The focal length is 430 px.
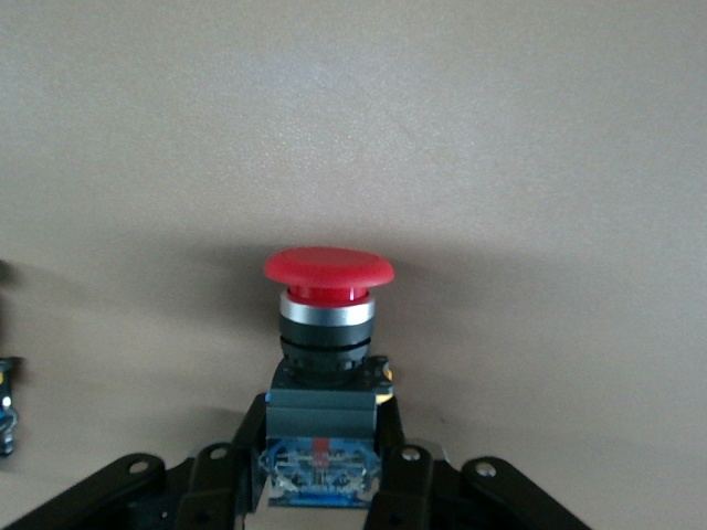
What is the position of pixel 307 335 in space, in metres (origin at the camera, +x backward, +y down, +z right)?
(-0.120, 0.019, -0.014)

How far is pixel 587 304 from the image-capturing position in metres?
0.150

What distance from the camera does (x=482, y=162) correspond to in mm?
143

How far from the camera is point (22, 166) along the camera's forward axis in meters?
0.146

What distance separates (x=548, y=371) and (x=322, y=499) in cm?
9.0

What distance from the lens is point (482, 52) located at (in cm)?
13.9

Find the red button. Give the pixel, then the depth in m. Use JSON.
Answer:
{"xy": [326, 269], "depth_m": 0.118}

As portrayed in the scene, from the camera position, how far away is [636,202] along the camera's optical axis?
0.474 feet

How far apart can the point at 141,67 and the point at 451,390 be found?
154 mm

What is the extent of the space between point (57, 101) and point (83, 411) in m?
0.111

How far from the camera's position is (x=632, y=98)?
14.0 cm

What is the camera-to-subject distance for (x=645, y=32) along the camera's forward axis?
0.450ft

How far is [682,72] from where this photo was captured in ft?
0.455

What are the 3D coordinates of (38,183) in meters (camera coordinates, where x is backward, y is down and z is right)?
(-0.147, -0.029, -0.110)

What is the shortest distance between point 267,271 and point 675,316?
14.2cm
